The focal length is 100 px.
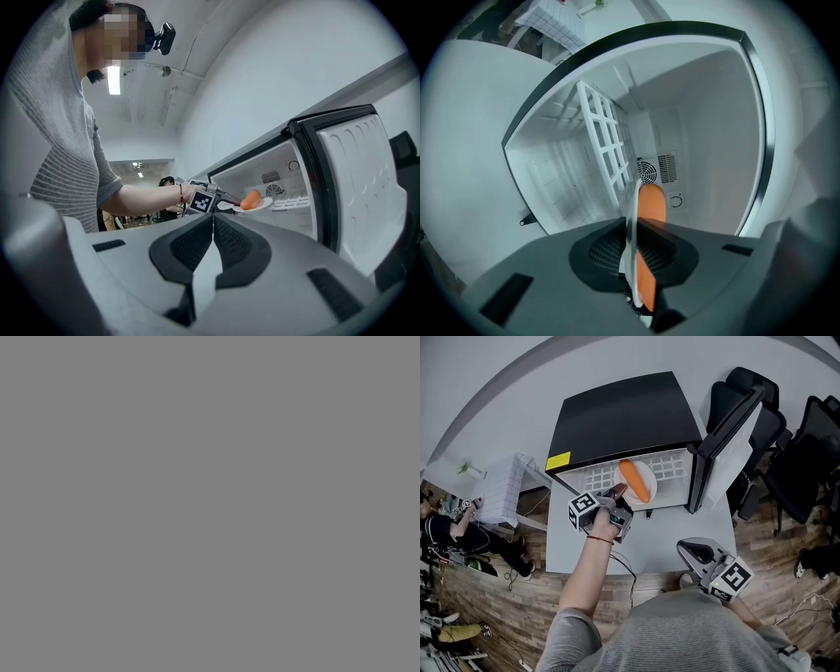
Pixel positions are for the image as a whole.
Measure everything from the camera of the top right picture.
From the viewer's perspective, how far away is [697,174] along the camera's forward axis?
0.215m

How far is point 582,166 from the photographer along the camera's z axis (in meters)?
0.343

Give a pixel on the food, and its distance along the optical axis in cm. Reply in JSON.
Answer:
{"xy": [651, 205], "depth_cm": 13.3}

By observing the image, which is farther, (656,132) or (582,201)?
(582,201)

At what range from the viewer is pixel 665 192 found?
311 mm

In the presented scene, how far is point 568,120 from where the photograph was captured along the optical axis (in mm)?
159

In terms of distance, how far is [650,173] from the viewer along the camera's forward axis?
29.1 centimetres

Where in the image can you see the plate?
(631, 223)

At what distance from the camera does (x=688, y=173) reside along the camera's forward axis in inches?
10.58

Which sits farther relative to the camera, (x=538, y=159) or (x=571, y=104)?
(x=538, y=159)

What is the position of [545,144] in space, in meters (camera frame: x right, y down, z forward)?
(-0.253, -0.073, 0.240)

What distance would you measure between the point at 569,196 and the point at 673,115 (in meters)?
0.408

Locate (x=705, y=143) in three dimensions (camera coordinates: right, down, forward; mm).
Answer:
(137, -45, 152)

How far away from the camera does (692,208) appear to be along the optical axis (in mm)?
264

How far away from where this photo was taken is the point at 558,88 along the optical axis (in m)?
0.069

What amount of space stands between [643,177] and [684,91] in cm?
23.3

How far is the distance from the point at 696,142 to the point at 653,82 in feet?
0.510

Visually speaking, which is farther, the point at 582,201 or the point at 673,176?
the point at 582,201

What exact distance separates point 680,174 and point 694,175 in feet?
0.164
